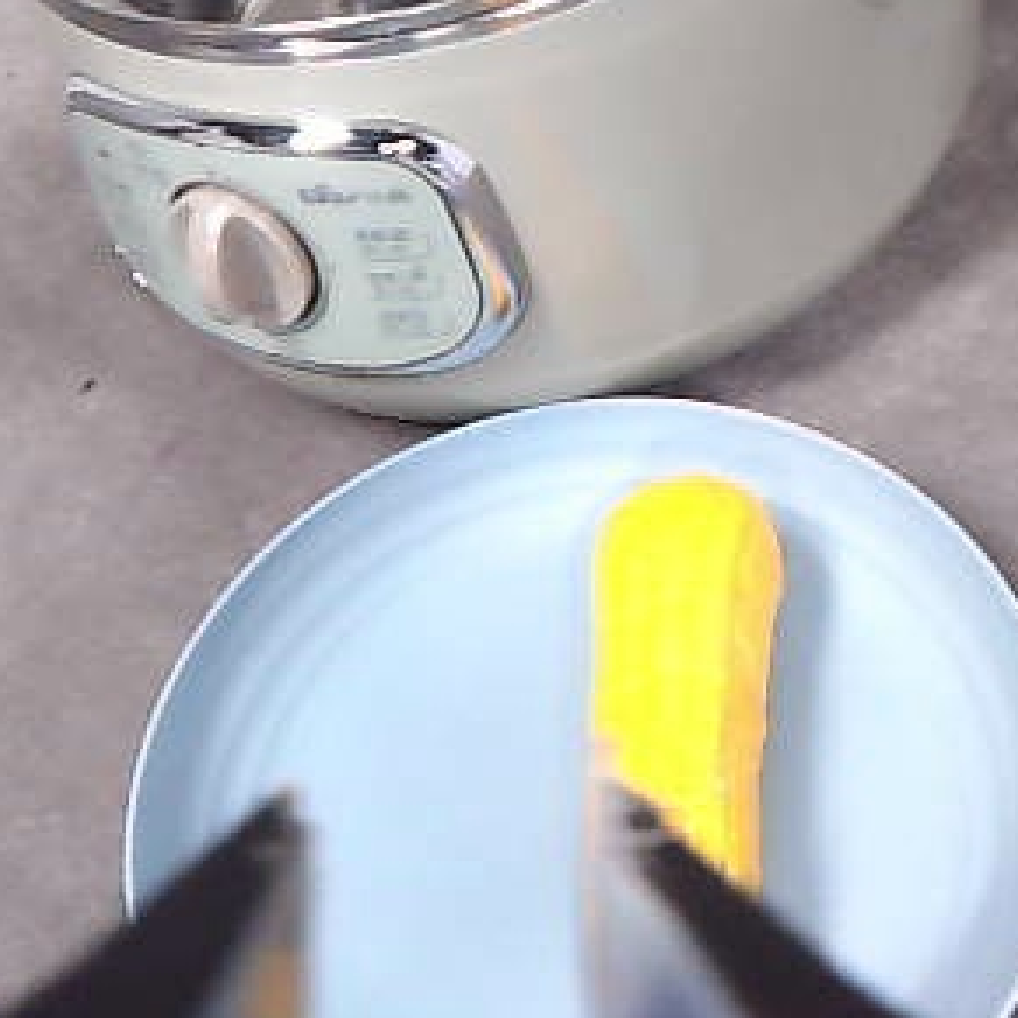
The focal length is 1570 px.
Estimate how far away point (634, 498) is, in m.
0.360
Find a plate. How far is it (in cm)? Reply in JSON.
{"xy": [393, 666], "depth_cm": 38.1}
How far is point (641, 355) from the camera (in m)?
0.383
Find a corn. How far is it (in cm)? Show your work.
Pixel: (687, 585)
Endpoints: (596, 680), (768, 684)
Size in pixels = sqrt((768 - 596)^2 + (684 - 680)^2) = 172 px
Real size: about 3.6 cm
Depth = focal length * real size / size in pixels = 1570 * 3.6 / 172 = 32.9 cm
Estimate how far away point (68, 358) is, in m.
0.486
